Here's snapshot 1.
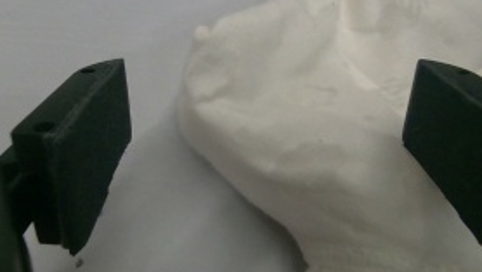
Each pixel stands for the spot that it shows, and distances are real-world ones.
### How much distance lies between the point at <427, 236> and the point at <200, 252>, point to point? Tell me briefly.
I'd say 6.6 cm.

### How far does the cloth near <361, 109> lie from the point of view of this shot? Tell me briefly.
The cloth near <361, 109> sits about 11.0 cm away.

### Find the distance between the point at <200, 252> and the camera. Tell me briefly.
About 12.1 cm from the camera.

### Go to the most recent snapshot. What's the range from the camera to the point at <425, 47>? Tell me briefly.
Around 12.3 cm.

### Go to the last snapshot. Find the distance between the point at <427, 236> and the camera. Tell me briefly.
It's about 9.1 cm away.

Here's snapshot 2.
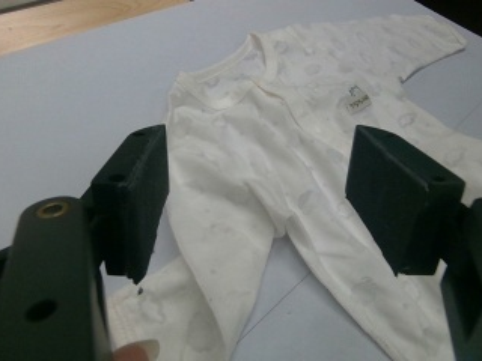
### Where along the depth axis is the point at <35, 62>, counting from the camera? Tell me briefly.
Roughly 27.6 cm from the viewpoint.

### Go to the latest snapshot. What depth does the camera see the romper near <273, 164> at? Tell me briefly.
24.8 cm or so.

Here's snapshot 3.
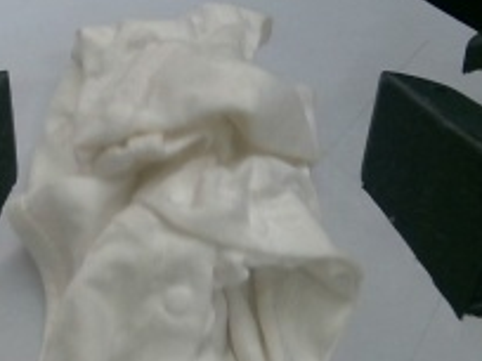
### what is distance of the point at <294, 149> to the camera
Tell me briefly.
21.7 cm or so.

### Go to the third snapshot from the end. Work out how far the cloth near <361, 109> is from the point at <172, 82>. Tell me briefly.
About 6.7 cm, straight-line.

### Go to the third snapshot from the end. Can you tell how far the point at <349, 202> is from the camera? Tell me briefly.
Roughly 9.3 cm.

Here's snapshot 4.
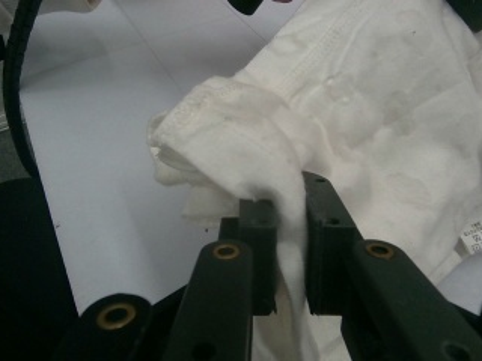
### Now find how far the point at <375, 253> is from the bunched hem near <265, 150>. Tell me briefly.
My estimate is 4.2 cm.

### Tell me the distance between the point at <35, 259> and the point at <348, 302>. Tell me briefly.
Roughly 27.7 cm in a straight line.

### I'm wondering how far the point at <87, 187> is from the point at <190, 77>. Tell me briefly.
Somewhere around 11.8 cm.

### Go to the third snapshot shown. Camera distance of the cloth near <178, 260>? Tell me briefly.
About 16.9 cm.

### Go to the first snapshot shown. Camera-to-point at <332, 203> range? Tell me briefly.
Its depth is about 9.5 cm.

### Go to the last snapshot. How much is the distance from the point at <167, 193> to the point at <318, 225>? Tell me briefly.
Around 13.8 cm.

